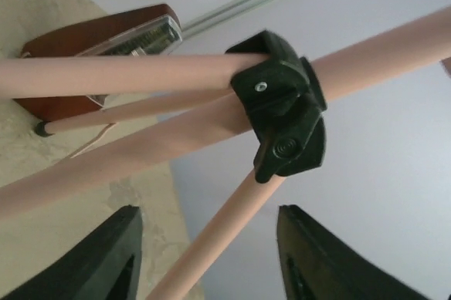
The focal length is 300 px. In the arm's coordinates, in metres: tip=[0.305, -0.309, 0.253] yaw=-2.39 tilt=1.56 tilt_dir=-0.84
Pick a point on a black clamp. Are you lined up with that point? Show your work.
Black clamp: at (278, 91)
Going straight down, the gripper lands: left of the picture
Error right in the picture ≈ -0.017 m, after correcting for the viewing angle (in raw pixels, the point is right of the landing spot)
Error up in the picture ≈ 0.031 m
Picture right, in the arm's axes = (cos(yaw), sin(yaw)) = (cos(-2.39), sin(-2.39)) = (-0.731, -0.683)
Picture up, in the arm's axes = (-sin(yaw), cos(yaw)) = (0.683, -0.731)
Move = error right * picture right + error up * picture up = -0.017 * (-0.731, -0.683) + 0.031 * (0.683, -0.731) = (0.034, -0.011) m
Goal = tip + move = (0.305, -0.309) + (0.034, -0.011) = (0.339, -0.320) m
Length of the move = sqrt(0.034^2 + (-0.011)^2) = 0.036 m
Lined up (within 0.02 m)? 0.036 >= 0.02, so no
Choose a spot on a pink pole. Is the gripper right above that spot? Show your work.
Pink pole: at (15, 78)
Going straight down, the gripper lands: left of the picture
Error right in the picture ≈ -0.065 m, after correcting for the viewing angle (in raw pixels, the point is right of the landing spot)
Error up in the picture ≈ 0.018 m
Picture right, in the arm's axes = (cos(yaw), sin(yaw)) = (cos(-2.39), sin(-2.39)) = (-0.731, -0.683)
Picture up, in the arm's axes = (-sin(yaw), cos(yaw)) = (0.683, -0.731)
Move = error right * picture right + error up * picture up = -0.065 * (-0.731, -0.683) + 0.018 * (0.683, -0.731) = (0.060, 0.031) m
Goal = tip + move = (0.305, -0.309) + (0.060, 0.031) = (0.365, -0.278) m
Length of the move = sqrt(0.060^2 + 0.031^2) = 0.068 m
Lined up (within 0.02 m)? 0.068 >= 0.02, so no
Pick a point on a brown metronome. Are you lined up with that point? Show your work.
Brown metronome: at (147, 30)
Going straight down, the gripper lands: left of the picture
Error right in the picture ≈ -0.037 m, after correcting for the viewing angle (in raw pixels, the point is right of the landing spot)
Error up in the picture ≈ 0.273 m
Picture right, in the arm's axes = (cos(yaw), sin(yaw)) = (cos(-2.39), sin(-2.39)) = (-0.731, -0.683)
Picture up, in the arm's axes = (-sin(yaw), cos(yaw)) = (0.683, -0.731)
Move = error right * picture right + error up * picture up = -0.037 * (-0.731, -0.683) + 0.273 * (0.683, -0.731) = (0.214, -0.174) m
Goal = tip + move = (0.305, -0.309) + (0.214, -0.174) = (0.519, -0.483) m
Length of the move = sqrt(0.214^2 + (-0.174)^2) = 0.276 m
Lined up (within 0.02 m)? 0.276 >= 0.02, so no
